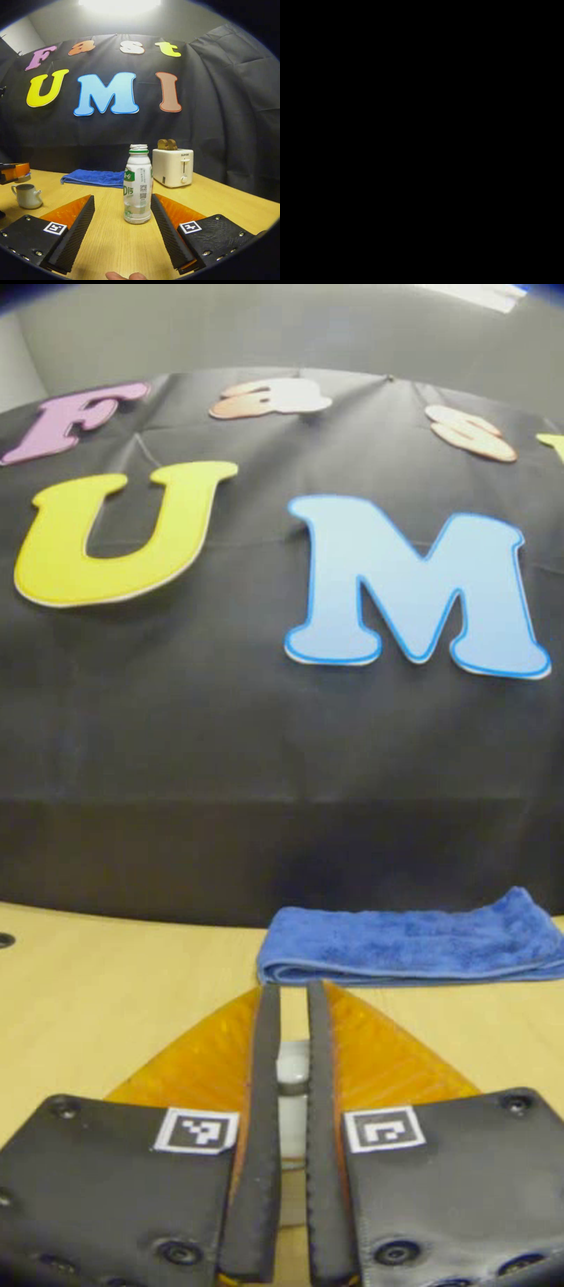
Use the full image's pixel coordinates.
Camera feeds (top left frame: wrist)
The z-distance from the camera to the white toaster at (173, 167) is 43 cm.
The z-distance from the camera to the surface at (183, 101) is 71 cm.
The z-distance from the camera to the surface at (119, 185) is 46 cm.
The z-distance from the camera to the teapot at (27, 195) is 17 cm.
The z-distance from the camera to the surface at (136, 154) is 22 cm.
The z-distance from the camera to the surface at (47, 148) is 55 cm.
